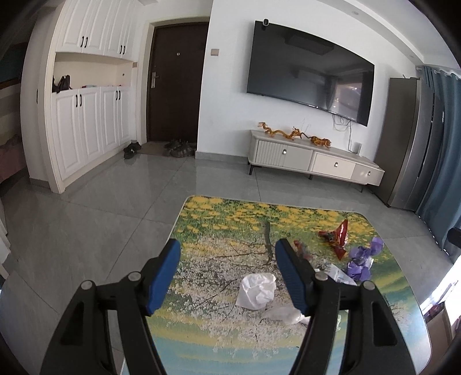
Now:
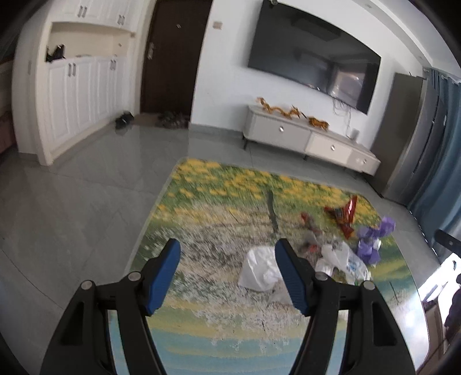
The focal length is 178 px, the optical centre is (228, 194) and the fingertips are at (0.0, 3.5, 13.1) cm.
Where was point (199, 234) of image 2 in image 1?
[204, 264]
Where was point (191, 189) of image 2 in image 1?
[197, 225]
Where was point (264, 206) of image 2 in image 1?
[261, 236]
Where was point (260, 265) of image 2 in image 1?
[253, 289]
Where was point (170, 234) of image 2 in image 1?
[180, 266]
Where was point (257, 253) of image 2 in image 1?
[250, 279]
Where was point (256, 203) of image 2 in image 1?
[254, 234]
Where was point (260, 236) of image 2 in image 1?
[256, 265]
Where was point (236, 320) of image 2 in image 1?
[233, 332]
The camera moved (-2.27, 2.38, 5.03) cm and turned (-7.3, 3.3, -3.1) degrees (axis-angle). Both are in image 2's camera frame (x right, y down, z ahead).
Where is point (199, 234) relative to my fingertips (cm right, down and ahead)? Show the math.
Same point in image 1: (204, 264)
Lens distortion: small
Without the rotation = (204, 264) rotated by (7.3, -3.3, 3.1) degrees = (192, 238)
Shift in x = 192 - 199 = -7 px, too small to triangulate
Estimated depth ≈ 25.3 cm
Right of the camera = (x - centre x) * depth / focal length = (199 - 228) * 25.3 / 178 = -4.1 cm
Down from the camera = (y - centre y) * depth / focal length = (234 - 194) * 25.3 / 178 = 5.7 cm
From the fingertips = (right, down, depth) - fingertips = (-4.1, 5.7, 25.3) - (0.0, 3.5, 13.1) = (-4.1, 2.2, 12.2) cm
Between the fingers? no
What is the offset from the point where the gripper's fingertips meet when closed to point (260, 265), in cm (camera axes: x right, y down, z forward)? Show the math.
Same point in image 1: (253, 289)
Lens distortion: large, but it has little effect on this depth
Without the rotation = (253, 289) rotated by (7.3, -3.3, 3.1) degrees = (237, 262)
Shift in x = 237 - 260 = -23 px
Pixels from centre = 237 - 228 = 9 px
Depth = (focal length * move right - pixels from centre * move ahead) / shift = (178 * (-2.27) - 9 * 5.03) / (-23) = (-404.06 - 45.27) / (-23) = -449.33 / (-23) = 19.5 cm
Right of the camera ≈ 3.9 cm
Down from the camera ≈ 8.3 cm
From the fingertips = (right, down, depth) - fingertips = (3.9, 8.3, 19.5) - (0.0, 3.5, 13.1) = (3.9, 4.8, 6.4) cm
Between the fingers? no
